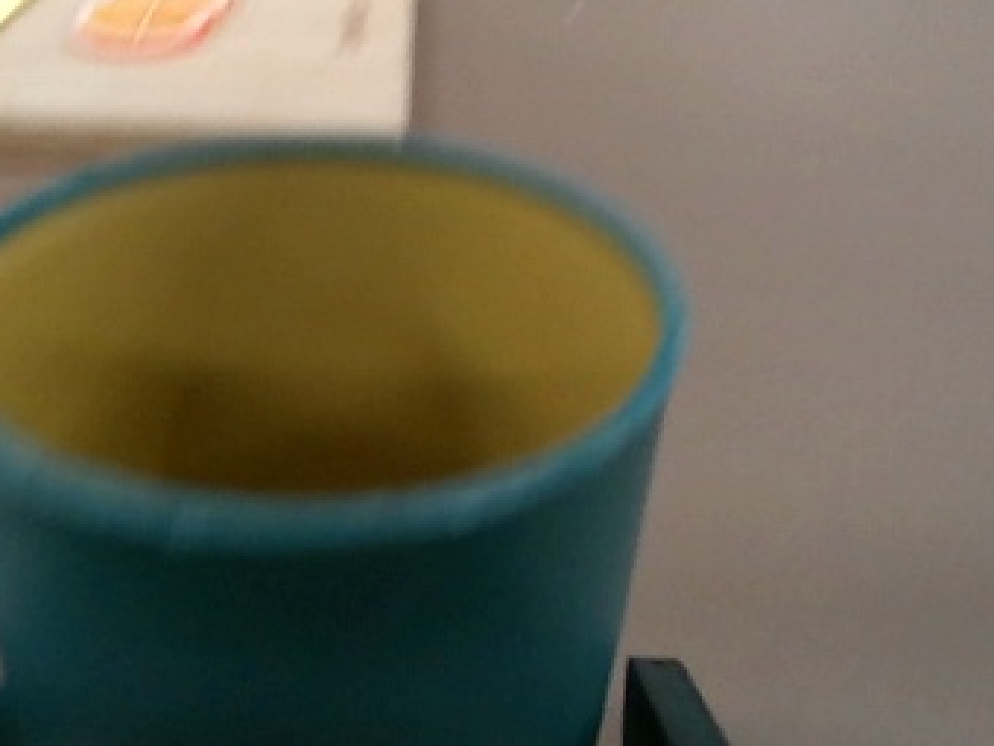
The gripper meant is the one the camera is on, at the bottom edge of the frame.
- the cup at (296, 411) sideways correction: right: 1mm
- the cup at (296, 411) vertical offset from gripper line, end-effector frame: up: 44mm
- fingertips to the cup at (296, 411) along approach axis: 9mm
